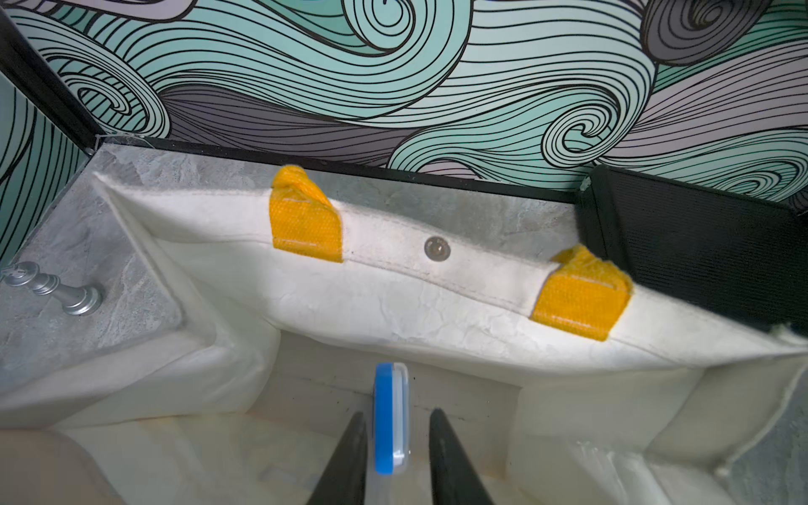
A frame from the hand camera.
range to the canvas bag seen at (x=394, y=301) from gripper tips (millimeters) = 71
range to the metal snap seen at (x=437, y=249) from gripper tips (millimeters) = 73
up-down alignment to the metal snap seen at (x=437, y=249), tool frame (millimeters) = up by 28
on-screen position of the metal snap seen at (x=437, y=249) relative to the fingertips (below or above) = above
